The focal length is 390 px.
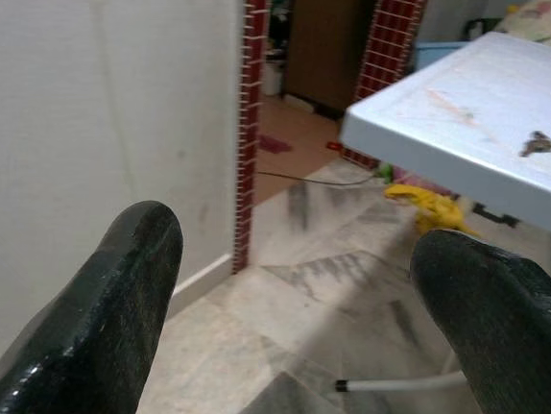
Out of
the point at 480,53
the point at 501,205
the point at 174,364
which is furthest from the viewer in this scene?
the point at 174,364

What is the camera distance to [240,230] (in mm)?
1108

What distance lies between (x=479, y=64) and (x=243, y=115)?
497 millimetres

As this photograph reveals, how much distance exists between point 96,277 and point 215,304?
42.48 inches

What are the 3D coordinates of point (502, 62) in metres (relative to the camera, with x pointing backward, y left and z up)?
(-0.791, -0.461, 0.292)

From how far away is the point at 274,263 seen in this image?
49.43 inches

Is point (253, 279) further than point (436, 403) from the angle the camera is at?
Yes

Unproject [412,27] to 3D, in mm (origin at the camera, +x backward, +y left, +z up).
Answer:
(-1452, -508, 667)

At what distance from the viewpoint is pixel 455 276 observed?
0.286 feet

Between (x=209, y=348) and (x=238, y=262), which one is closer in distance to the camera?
(x=209, y=348)

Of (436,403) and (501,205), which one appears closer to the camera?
(501,205)

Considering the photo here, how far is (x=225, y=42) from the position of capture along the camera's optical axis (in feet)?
2.67

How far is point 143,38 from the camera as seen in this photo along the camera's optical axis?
0.67 meters

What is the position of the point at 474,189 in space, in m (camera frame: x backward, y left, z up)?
(-0.410, -0.210, 0.018)

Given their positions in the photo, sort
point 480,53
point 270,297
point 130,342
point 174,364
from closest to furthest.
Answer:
1. point 130,342
2. point 480,53
3. point 174,364
4. point 270,297

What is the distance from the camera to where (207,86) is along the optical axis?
83.2 centimetres

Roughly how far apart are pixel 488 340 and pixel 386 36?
1.64 m

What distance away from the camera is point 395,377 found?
3.206ft

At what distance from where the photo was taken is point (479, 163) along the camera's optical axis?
399 mm

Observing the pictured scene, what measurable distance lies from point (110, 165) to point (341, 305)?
747mm

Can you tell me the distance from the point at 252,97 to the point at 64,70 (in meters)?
0.41

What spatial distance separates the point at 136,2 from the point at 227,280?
2.566 ft

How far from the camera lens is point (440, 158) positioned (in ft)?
1.37
